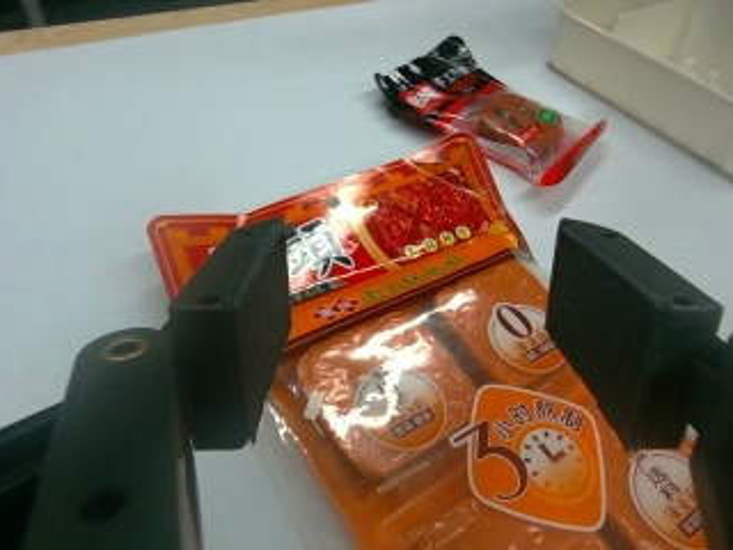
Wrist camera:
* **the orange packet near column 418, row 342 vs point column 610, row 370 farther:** The orange packet near column 418, row 342.
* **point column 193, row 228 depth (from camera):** 23 cm.
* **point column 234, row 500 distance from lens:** 18 cm.
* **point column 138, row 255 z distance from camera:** 25 cm.
